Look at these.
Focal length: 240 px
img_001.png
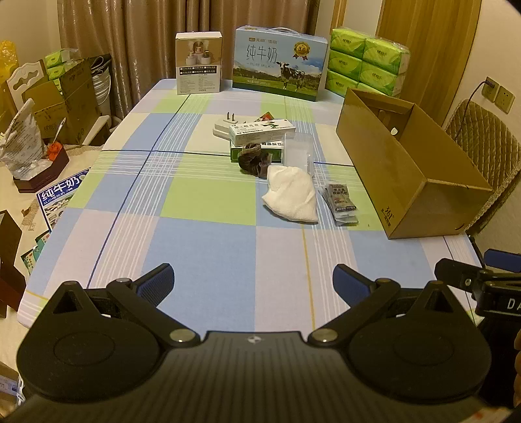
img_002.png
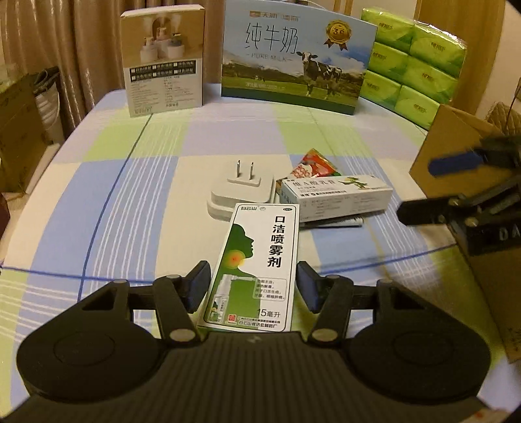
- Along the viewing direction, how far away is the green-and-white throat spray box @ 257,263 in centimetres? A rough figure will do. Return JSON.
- {"answer_cm": 15}
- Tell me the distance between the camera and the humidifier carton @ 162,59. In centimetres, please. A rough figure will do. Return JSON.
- {"answer_cm": 31}
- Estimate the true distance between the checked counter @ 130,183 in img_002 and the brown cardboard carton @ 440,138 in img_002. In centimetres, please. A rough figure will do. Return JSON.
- {"answer_cm": 40}
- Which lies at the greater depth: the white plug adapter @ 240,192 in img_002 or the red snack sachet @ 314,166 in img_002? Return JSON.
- {"answer": "red snack sachet"}
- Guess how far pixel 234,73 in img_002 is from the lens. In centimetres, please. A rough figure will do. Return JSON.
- {"answer_cm": 40}
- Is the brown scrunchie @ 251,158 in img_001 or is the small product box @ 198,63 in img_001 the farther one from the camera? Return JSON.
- {"answer": "small product box"}
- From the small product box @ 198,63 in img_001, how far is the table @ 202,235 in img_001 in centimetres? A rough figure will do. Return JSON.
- {"answer_cm": 52}
